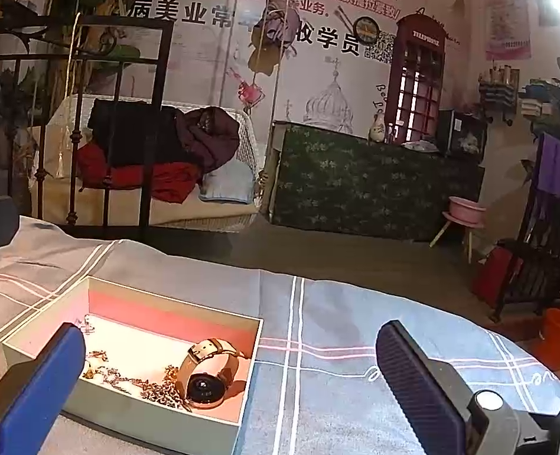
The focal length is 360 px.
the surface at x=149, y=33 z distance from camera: 2337 mm.
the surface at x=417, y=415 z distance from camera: 86 mm.
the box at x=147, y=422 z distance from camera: 222 mm.
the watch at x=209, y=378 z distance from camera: 310 mm.
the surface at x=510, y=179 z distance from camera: 2644 mm.
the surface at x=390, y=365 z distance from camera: 105 mm.
